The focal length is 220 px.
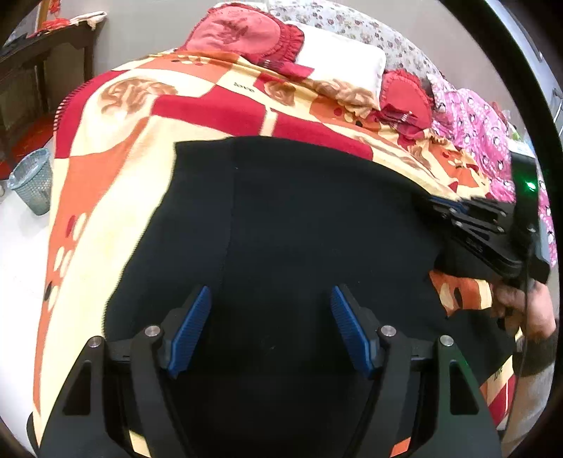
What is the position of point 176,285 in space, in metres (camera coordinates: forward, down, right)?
(0.121, 0.034, -0.057)

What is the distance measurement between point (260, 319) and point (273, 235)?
60 millimetres

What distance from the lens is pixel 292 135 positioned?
0.21 metres

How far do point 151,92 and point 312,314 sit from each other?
42.1cm

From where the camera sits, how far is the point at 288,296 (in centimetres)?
13.3

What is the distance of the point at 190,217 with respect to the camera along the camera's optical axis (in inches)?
6.04

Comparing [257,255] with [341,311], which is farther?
[257,255]

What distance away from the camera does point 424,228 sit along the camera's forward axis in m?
0.19

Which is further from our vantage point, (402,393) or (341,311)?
(341,311)

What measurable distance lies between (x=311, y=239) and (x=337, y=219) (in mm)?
33

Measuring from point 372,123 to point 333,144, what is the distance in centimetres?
55.3

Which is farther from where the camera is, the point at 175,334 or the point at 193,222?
the point at 193,222

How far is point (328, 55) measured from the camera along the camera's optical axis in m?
0.53

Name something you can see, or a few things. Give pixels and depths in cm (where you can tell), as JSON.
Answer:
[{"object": "white pillow", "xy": [337, 60], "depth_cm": 53.1}, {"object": "red ruffled cushions", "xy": [247, 31]}]

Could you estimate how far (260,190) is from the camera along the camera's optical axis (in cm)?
17.3

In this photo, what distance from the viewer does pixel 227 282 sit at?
131mm

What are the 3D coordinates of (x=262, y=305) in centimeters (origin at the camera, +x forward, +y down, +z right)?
(12.6, 4.6, -0.5)

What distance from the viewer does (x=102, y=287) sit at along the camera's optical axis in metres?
0.11
